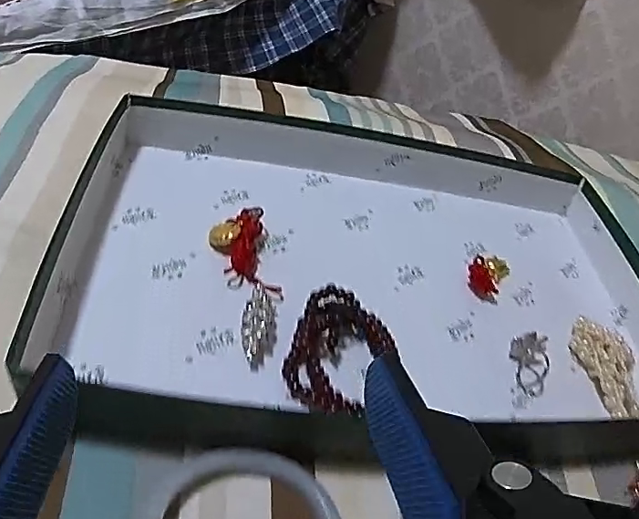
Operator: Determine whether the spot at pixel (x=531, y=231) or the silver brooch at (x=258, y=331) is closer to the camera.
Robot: The silver brooch at (x=258, y=331)
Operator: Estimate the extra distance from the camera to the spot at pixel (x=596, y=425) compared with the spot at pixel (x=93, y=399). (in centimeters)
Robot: 3.8 cm
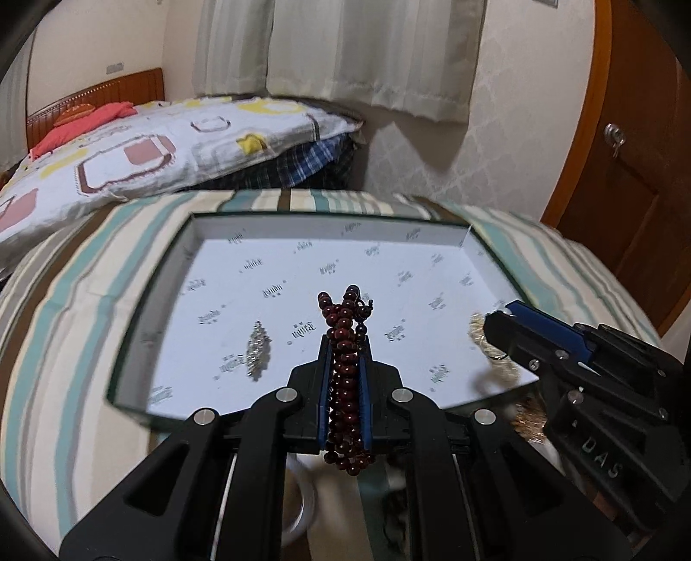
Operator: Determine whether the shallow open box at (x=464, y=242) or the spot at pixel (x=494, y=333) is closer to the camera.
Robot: The spot at pixel (x=494, y=333)
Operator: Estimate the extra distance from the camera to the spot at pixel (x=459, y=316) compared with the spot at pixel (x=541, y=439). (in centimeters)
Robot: 9.6 cm
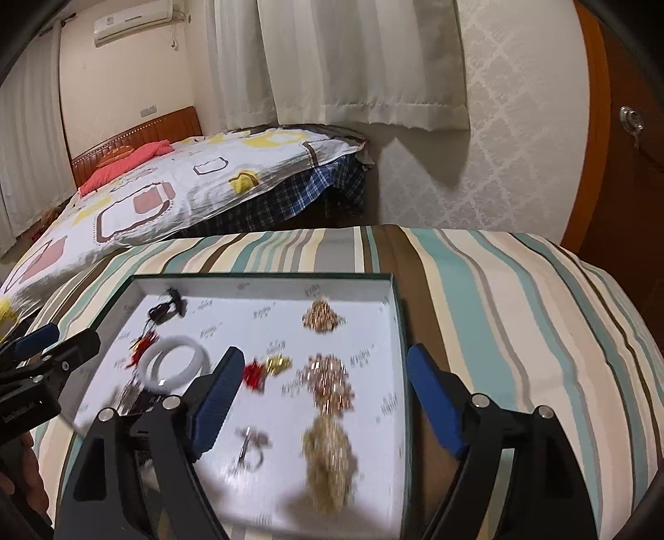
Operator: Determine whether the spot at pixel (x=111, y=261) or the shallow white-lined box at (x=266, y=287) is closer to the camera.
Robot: The shallow white-lined box at (x=266, y=287)
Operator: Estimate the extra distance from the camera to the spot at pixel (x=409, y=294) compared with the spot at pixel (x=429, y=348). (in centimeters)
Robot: 4.8 cm
